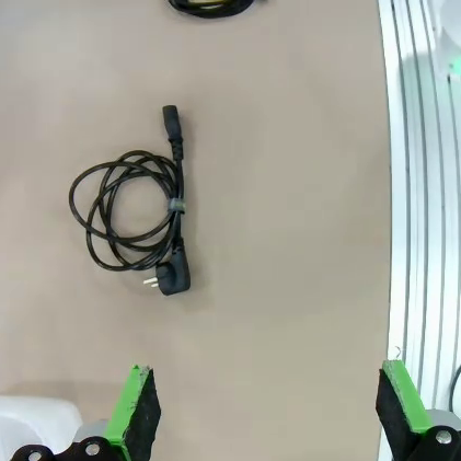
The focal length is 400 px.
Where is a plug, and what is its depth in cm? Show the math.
Position in the image: (173, 278)
Opposite edges: (163, 262), (189, 287)
Apparent size = sqrt((189 - 163)^2 + (287 - 262)^2) = 36 px
True size: about 3.8 cm
Depth = focal length * true size / apparent size = 400 * 3.8 / 36 = 42.2 cm
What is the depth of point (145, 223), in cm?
43.5
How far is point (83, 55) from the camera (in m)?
0.44
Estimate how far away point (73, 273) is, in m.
0.43
